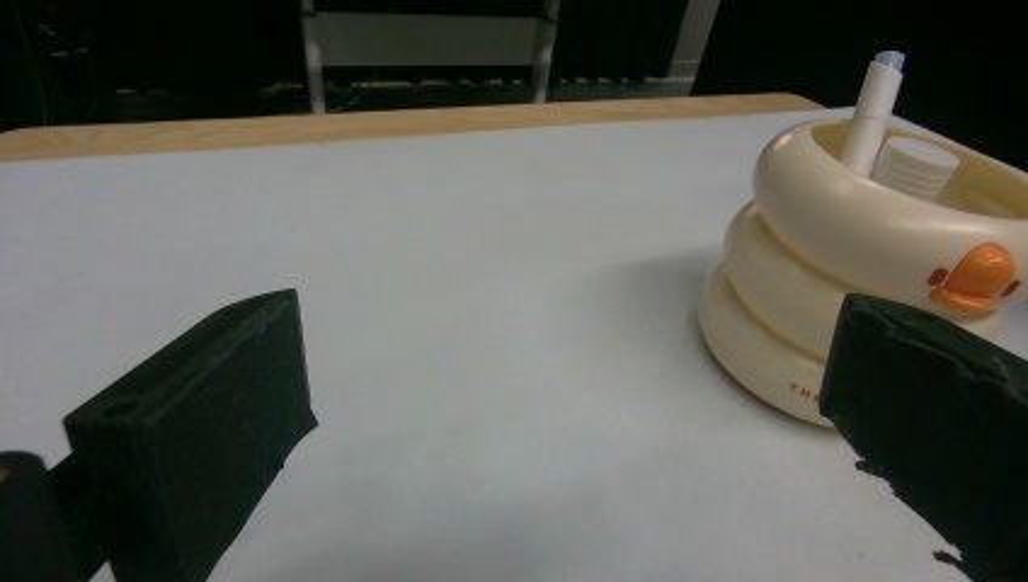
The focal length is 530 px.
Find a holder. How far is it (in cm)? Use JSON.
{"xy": [827, 243], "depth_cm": 17.6}
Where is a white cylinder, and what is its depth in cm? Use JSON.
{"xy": [912, 163], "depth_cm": 19.6}
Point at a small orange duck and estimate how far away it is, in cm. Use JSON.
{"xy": [978, 277], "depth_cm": 15.5}
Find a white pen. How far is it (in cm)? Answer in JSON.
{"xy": [876, 110], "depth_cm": 20.8}
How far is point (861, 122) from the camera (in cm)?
21.0
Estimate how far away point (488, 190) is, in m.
0.336
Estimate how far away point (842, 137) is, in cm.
22.3
